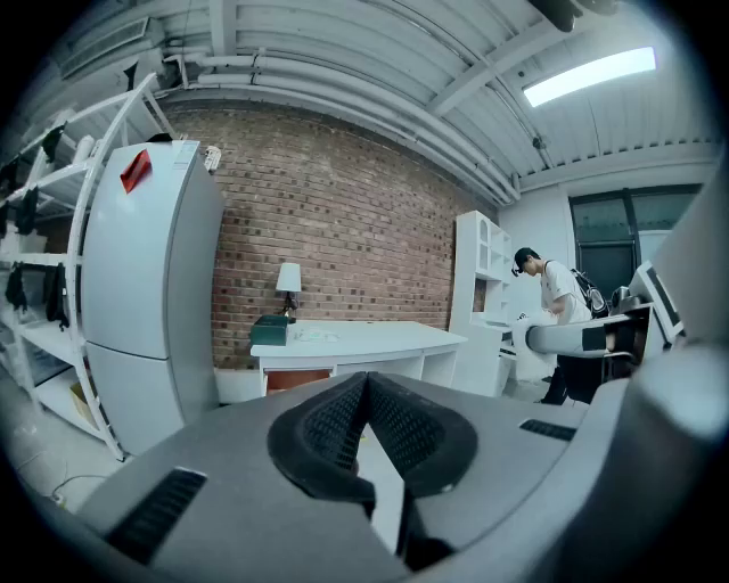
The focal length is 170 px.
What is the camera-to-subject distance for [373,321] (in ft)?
5.006

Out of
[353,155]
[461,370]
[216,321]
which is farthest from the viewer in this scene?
[461,370]

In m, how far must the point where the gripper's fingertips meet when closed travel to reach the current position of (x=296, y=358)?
0.720

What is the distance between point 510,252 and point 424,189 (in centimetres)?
179.7

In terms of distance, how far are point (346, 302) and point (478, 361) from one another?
4.904 ft

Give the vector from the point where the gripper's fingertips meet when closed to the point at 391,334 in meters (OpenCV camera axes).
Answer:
(0.160, 0.253, 1.039)

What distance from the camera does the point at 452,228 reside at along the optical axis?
200.9cm

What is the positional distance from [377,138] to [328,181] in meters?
0.867

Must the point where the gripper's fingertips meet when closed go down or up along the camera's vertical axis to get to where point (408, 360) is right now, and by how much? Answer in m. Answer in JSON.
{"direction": "down", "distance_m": 0.440}

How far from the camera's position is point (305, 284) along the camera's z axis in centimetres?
127.9

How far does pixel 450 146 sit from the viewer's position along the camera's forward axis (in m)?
1.559

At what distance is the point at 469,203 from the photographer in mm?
2208

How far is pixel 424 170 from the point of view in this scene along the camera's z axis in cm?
179.7

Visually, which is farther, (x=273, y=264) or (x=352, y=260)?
(x=352, y=260)

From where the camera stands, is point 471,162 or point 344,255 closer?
point 344,255

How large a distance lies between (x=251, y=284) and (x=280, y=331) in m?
0.659

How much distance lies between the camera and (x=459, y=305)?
1824 millimetres

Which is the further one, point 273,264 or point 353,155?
point 353,155

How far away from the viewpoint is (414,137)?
149.5cm

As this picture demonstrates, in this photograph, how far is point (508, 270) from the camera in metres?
2.204

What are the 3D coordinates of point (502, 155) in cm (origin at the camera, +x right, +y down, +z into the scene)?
(194.5, -192.5, 168.2)

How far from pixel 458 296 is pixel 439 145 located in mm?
1785

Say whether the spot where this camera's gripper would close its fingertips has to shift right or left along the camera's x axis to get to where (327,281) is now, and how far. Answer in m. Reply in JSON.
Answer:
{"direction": "left", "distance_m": 0.323}

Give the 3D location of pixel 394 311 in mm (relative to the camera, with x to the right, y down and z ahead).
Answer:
(272, 212, 1648)

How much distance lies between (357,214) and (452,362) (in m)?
1.445

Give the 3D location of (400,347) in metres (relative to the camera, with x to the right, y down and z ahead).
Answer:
(0.181, 0.314, 0.887)

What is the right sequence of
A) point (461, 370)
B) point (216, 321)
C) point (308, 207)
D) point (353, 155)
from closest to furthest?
point (216, 321), point (308, 207), point (353, 155), point (461, 370)
